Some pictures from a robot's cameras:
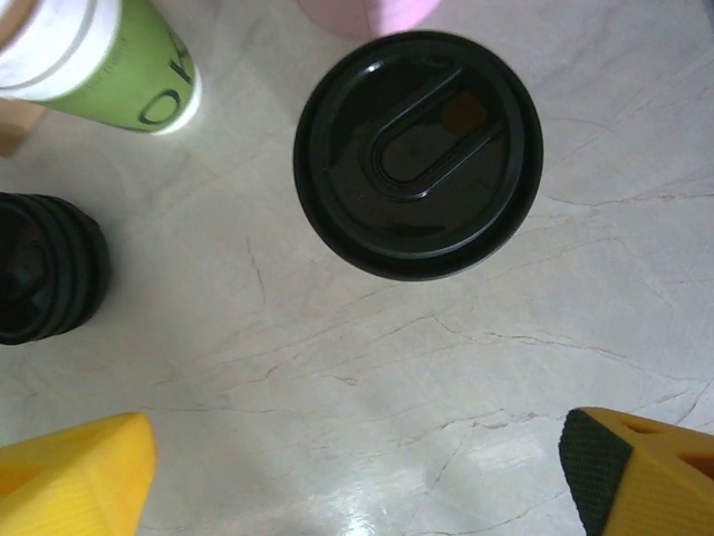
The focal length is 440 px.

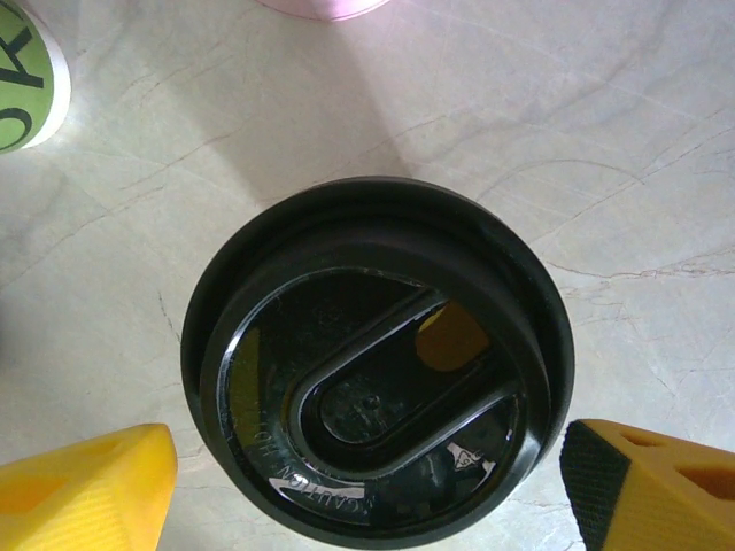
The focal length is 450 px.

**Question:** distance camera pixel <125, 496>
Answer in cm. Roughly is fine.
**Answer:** Estimated at 8cm.

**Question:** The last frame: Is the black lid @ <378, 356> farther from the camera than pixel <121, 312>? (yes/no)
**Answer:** no

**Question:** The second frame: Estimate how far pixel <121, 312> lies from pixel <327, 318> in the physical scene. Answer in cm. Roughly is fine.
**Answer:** I'd say 18cm.

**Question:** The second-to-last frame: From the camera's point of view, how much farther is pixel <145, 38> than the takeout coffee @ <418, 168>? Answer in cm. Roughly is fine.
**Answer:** Roughly 6cm farther from the camera.

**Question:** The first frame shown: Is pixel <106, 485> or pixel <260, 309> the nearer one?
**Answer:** Pixel <106, 485>, I think.

